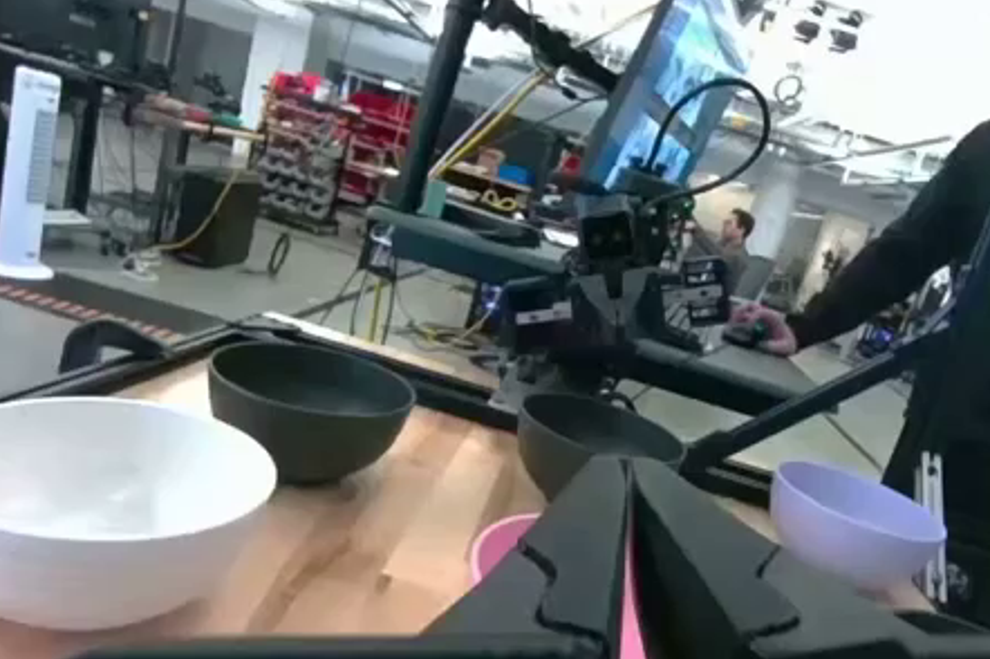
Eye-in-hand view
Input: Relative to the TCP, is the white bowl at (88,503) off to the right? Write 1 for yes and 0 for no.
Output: 0
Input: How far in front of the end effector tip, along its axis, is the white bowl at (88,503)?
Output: 21.7 centimetres
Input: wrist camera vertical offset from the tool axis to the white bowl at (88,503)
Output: 13.4 centimetres down
